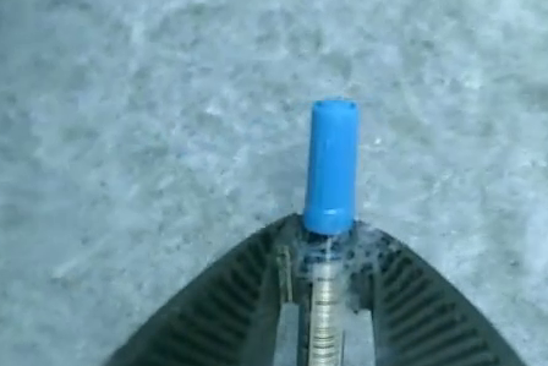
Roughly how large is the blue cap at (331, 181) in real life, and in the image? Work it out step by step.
True size ~ 2.8 cm
Opposite edges: (329, 235), (335, 101)
Size in pixels = sqrt((335 - 329)**2 + (235 - 101)**2) = 134 px
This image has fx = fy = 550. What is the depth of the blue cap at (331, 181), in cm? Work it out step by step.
Distance from the camera = focal length * true size / size in pixels = 550 * 2.8 / 134 = 11.5 cm
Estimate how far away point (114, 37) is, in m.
0.137
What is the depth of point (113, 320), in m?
0.151
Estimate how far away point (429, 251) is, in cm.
15.0
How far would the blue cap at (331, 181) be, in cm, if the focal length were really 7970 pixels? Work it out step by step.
Distance from the camera = focal length * true size / size in pixels = 7970 * 2.8 / 134 = 166.5 cm
